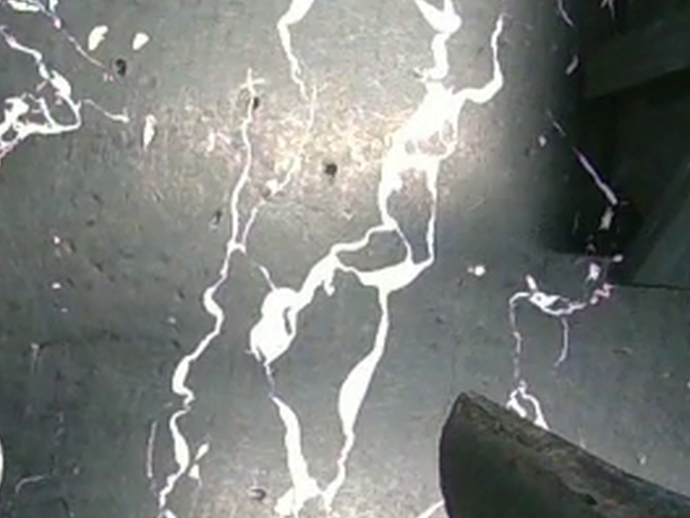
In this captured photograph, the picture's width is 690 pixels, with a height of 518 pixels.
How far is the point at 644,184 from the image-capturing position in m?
0.273

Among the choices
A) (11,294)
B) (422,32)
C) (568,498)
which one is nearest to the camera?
(568,498)

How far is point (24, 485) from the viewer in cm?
27.0

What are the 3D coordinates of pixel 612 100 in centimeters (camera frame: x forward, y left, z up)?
(29.5, -7.0, 4.2)

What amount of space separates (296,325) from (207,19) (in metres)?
0.087

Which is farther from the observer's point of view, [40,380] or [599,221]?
[599,221]

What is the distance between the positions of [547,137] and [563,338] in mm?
56

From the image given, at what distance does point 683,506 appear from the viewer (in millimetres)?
107

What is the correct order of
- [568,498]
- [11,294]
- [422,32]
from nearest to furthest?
[568,498] → [11,294] → [422,32]

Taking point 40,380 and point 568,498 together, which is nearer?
point 568,498

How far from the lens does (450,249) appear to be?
0.960ft

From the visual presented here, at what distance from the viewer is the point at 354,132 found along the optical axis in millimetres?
287

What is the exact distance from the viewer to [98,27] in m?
0.274

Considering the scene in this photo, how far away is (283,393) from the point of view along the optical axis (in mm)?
284

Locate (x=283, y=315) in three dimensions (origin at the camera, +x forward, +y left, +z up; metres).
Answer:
(0.284, 0.017, -0.015)

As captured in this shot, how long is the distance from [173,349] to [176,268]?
0.022 m

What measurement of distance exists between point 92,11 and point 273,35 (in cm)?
5.0

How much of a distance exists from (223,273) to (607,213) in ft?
0.352

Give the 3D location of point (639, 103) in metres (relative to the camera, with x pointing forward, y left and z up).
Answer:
(0.277, -0.072, 0.039)

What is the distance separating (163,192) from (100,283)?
0.100 feet

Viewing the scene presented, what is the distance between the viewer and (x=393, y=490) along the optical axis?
29.0 cm

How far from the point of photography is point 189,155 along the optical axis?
0.914 ft

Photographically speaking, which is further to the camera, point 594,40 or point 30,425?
point 594,40
